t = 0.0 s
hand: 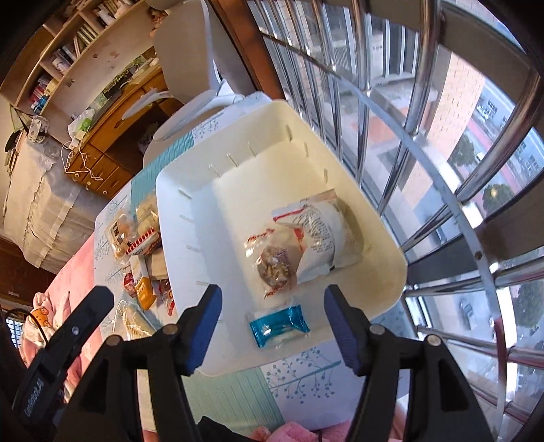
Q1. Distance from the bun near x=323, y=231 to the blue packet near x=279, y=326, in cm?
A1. ~12.8cm.

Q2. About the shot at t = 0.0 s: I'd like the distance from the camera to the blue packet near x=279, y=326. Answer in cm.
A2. ~24.1cm.

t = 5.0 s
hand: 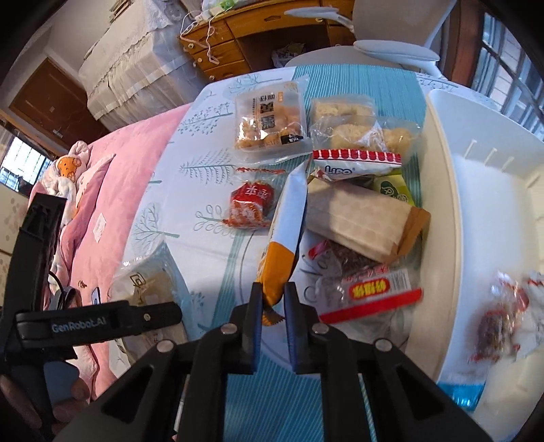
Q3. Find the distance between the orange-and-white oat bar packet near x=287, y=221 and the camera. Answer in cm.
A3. ~13.1cm.

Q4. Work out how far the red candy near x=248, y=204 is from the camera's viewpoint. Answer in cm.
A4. ~20.6cm.

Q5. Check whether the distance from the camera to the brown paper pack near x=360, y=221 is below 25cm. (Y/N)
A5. Y.

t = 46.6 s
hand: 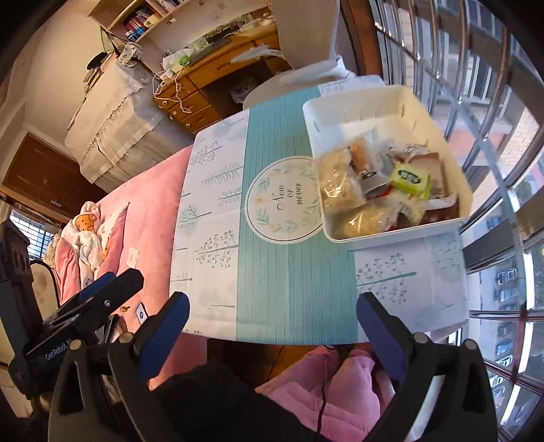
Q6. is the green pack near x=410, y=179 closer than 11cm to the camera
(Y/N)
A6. N.

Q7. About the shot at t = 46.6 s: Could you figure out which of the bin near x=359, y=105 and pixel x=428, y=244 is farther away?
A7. The bin near x=359, y=105.

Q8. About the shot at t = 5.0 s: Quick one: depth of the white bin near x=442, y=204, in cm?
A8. ~11.5cm.

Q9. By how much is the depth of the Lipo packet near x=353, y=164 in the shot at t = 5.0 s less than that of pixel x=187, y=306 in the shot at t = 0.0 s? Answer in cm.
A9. 9.4cm.

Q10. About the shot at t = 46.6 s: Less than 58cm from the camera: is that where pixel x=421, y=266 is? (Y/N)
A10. Y.

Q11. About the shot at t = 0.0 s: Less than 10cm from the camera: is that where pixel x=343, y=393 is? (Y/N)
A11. N.

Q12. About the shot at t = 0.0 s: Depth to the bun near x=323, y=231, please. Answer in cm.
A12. ~22.7cm.

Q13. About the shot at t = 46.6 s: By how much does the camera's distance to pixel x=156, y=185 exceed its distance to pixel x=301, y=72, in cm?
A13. ~38.9cm.

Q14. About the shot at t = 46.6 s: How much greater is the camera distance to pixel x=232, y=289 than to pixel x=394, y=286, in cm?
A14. ~12.3cm.

